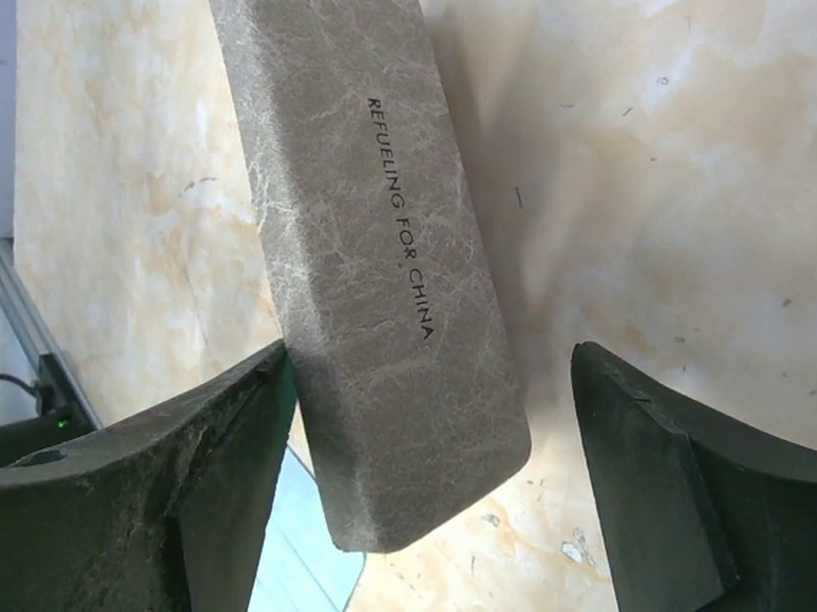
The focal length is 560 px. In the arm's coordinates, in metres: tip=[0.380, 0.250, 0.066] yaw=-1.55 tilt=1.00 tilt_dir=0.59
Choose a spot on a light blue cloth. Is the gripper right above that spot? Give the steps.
Light blue cloth: pixel (306, 575)
Going straight down, the gripper lands at: (437, 348)
Offset right in the image: about -0.141 m
Offset up in the image: about -0.153 m
Image right, in the arm's axes = (cos(yaw), sin(yaw)) = (cos(-1.55), sin(-1.55)) = (0.021, -1.000)
Image up, in the arm's axes = (-sin(yaw), cos(yaw)) = (1.000, 0.021)
Move = offset right * image right + offset up * image up = -0.141 * (0.021, -1.000) + (-0.153) * (1.000, 0.021) = (-0.156, 0.138) m
New position = tip + move = (0.380, 0.250) + (-0.156, 0.138) = (0.224, 0.388) m
Distance to move = sqrt((-0.156)^2 + 0.138^2) = 0.208 m
Lined up (within 0.02 m)? 0.208 >= 0.02, so no
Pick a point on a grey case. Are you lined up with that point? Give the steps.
Grey case: pixel (412, 404)
Going straight down, the gripper lands at: (437, 348)
Offset right in the image: about 0.003 m
Offset up in the image: about -0.011 m
Image right, in the arm's axes = (cos(yaw), sin(yaw)) = (cos(-1.55), sin(-1.55)) = (0.021, -1.000)
Image up, in the arm's axes = (-sin(yaw), cos(yaw)) = (1.000, 0.021)
Move = offset right * image right + offset up * image up = 0.003 * (0.021, -1.000) + (-0.011) * (1.000, 0.021) = (-0.011, -0.003) m
New position = tip + move = (0.380, 0.250) + (-0.011, -0.003) = (0.369, 0.247) m
Distance to move = sqrt((-0.011)^2 + (-0.003)^2) = 0.011 m
Lined up (within 0.02 m)? 0.011 < 0.02, so yes
